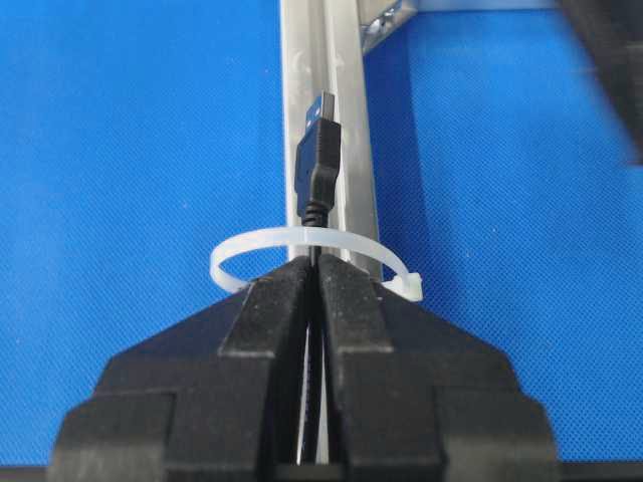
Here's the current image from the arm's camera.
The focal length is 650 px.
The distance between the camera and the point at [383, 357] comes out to 9.0 cm.
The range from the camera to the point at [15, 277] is 22.9 cm.
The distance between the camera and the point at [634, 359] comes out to 22.0 cm.
